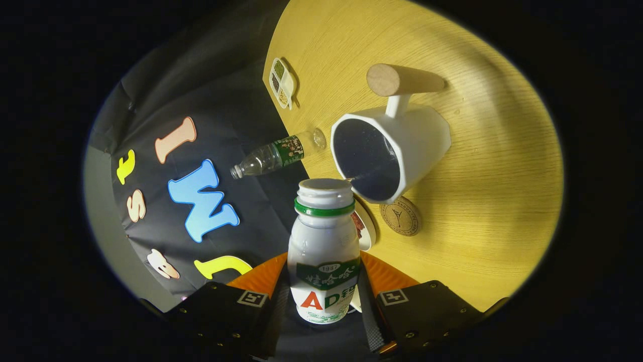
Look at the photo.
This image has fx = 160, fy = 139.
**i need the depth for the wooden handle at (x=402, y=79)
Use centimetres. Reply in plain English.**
From the lens, the wooden handle at (x=402, y=79) is about 6.0 cm away.

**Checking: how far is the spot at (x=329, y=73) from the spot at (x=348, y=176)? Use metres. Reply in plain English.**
From the spot at (x=329, y=73) to the spot at (x=348, y=176) it is 0.224 m.

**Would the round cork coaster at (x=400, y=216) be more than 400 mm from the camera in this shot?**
No

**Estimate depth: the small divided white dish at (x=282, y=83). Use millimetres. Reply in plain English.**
In camera coordinates, the small divided white dish at (x=282, y=83) has a depth of 343 mm.

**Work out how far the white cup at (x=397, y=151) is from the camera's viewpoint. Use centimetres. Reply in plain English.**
In this image, the depth of the white cup at (x=397, y=151) is roughly 9.3 cm.

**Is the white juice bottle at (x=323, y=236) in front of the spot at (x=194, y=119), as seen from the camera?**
Yes

